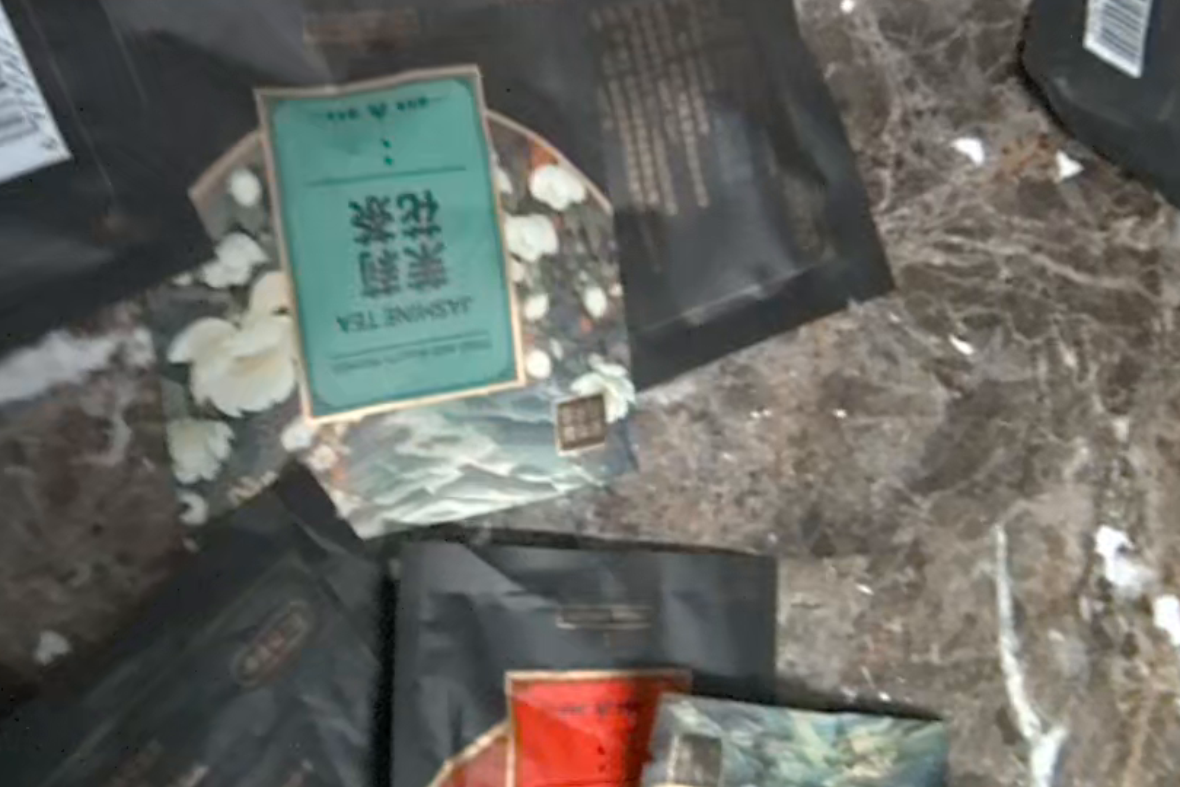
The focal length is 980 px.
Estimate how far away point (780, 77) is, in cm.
18.5
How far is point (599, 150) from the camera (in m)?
0.171
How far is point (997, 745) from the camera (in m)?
0.203
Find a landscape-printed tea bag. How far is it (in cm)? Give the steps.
Position in the image: (395, 346)
Edge pixels: (214, 253), (606, 203)
Apparent size = √((606 − 214)² + (253 − 203)²) = 395 px
Actual size ≈ 6.6 cm
Depth = focal length × actual size ÷ apparent size = 980 × 6.6 ÷ 395 = 16.4 cm
